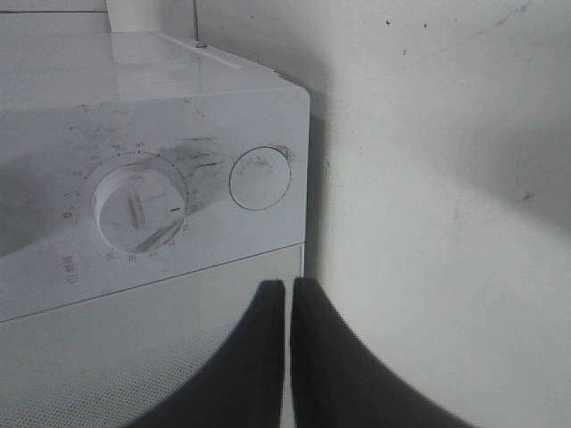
pixel 413,23 distance from lens = 18.6 cm
pixel 133,252 ↔ pixel 514,75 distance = 16.5 cm
z offset pixel 133,252 from pixel 550,56 = 6.1 cm
pixel 514,75 camera distance = 14.9 cm
pixel 405,89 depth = 19.6 cm
